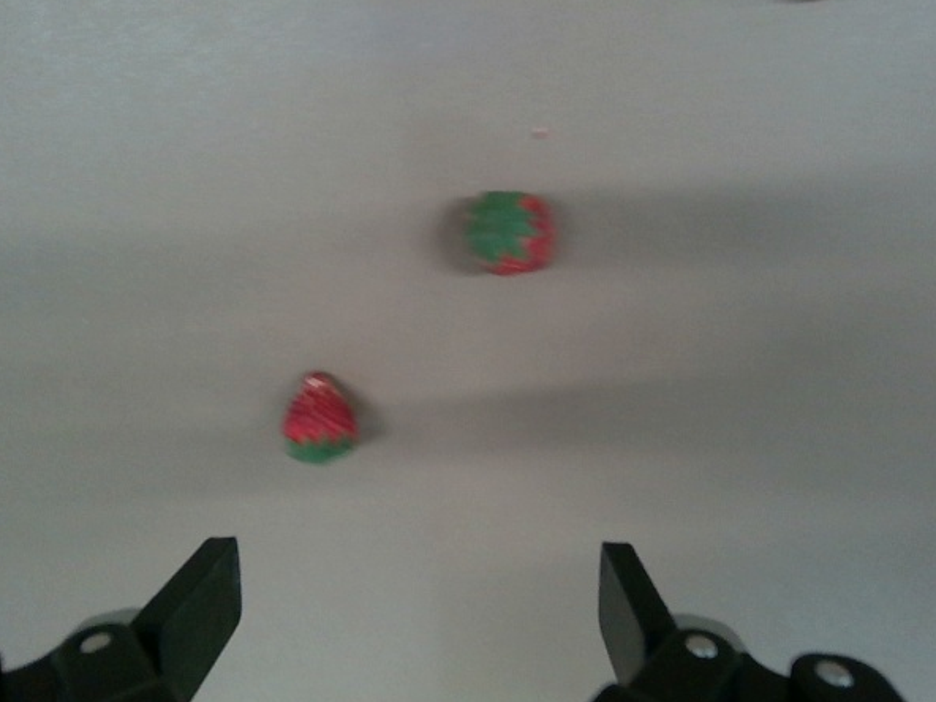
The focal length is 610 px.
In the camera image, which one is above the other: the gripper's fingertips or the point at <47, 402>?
the point at <47, 402>
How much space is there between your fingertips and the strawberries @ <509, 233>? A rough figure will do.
11 cm
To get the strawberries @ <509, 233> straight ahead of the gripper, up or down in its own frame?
up
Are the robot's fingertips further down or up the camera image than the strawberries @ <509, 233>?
down
